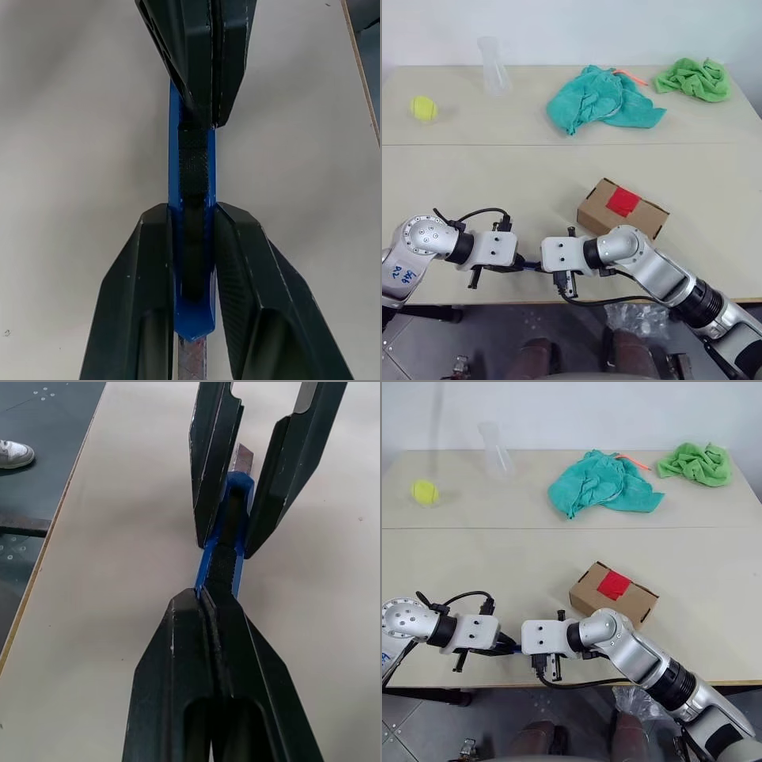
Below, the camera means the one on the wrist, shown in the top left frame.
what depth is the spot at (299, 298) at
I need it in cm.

6.3 centimetres

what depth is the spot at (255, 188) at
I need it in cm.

11.5 centimetres

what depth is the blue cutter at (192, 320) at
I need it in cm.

8.9 centimetres

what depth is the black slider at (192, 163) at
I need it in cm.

9.6 centimetres

